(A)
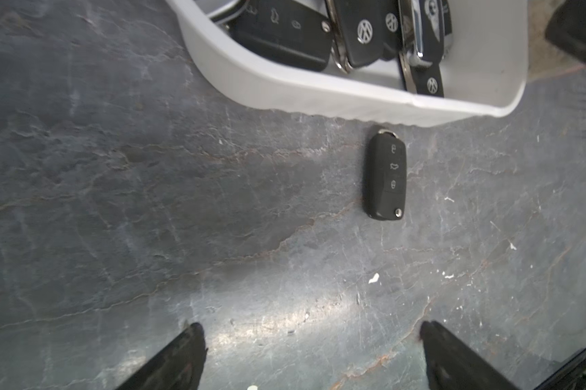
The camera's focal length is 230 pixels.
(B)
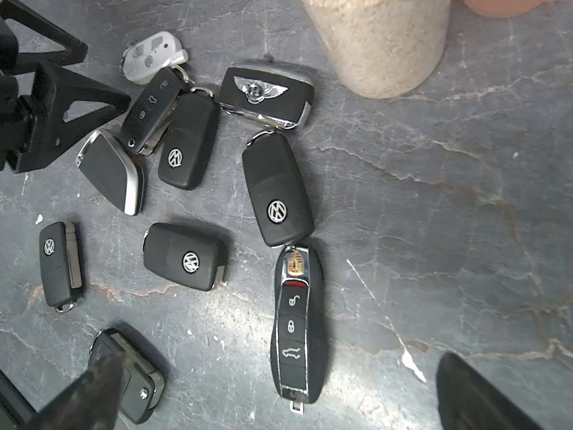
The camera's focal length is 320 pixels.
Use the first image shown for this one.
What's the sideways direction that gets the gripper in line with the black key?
Right

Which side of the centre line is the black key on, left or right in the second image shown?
Left

